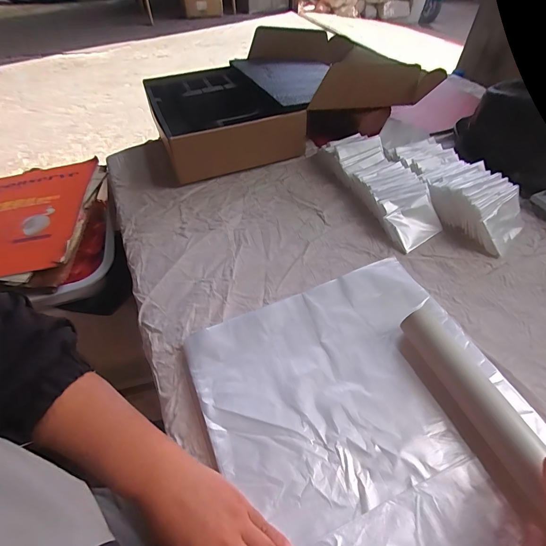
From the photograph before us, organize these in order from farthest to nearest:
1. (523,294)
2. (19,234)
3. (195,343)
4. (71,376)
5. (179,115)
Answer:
(179,115)
(19,234)
(523,294)
(195,343)
(71,376)

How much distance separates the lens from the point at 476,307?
43.9 centimetres

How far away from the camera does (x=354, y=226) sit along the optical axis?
1.765 feet

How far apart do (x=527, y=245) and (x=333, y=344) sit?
13.91 inches

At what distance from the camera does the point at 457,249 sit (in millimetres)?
501

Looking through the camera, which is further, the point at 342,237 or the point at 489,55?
the point at 489,55

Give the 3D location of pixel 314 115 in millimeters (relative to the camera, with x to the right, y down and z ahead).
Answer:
(81, -309, 652)

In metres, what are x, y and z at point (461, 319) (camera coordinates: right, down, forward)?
(0.240, 0.059, 0.425)

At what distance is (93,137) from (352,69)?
1679 millimetres

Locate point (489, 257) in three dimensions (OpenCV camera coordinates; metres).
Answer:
(0.319, -0.023, 0.491)

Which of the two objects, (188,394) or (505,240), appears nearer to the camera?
(188,394)

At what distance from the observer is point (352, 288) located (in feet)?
1.453

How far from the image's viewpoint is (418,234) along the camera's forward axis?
1.653 feet

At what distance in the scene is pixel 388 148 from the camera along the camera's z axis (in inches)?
24.74

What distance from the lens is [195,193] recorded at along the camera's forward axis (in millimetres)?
604

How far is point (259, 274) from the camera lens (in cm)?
47.4

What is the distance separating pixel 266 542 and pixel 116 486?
126 millimetres

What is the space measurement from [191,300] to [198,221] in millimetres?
167

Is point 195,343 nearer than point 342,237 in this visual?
Yes

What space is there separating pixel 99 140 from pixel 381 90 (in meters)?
1.648

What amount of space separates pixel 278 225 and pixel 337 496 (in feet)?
1.217

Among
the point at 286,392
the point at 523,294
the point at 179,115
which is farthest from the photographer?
the point at 179,115

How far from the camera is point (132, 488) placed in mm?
264
